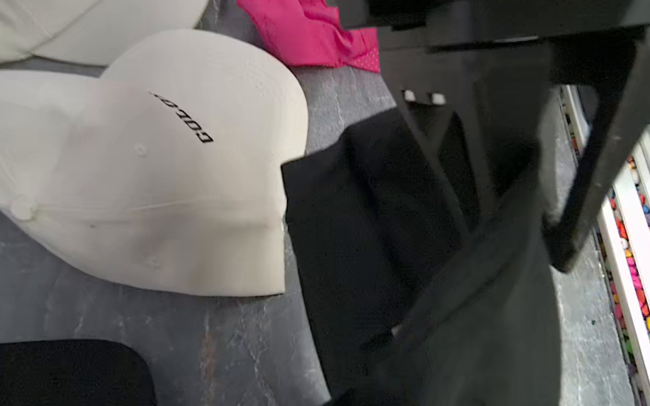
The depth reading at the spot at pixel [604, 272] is 0.364 m.
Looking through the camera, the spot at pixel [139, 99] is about 0.332 m away.
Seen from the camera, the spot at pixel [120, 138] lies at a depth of 0.311 m.
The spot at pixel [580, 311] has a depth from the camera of 0.343 m.
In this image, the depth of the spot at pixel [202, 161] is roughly 0.343 m.
